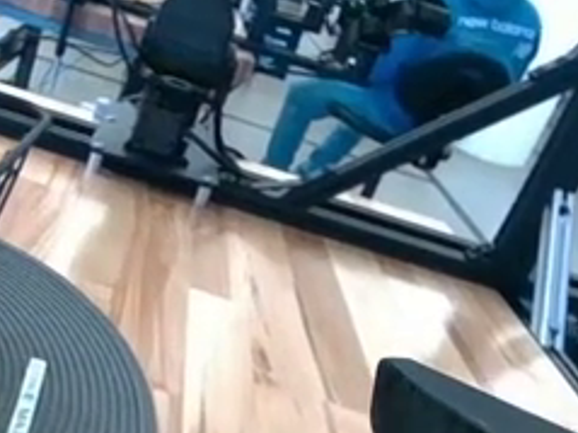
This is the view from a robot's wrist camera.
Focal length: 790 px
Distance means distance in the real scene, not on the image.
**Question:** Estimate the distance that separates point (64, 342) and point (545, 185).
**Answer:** Roughly 0.521 m

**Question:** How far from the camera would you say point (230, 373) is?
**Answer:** Roughly 0.488 m

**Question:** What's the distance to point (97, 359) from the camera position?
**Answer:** Roughly 0.442 m

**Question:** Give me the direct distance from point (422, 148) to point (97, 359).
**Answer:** Roughly 0.434 m

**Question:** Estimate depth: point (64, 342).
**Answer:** Roughly 0.443 m

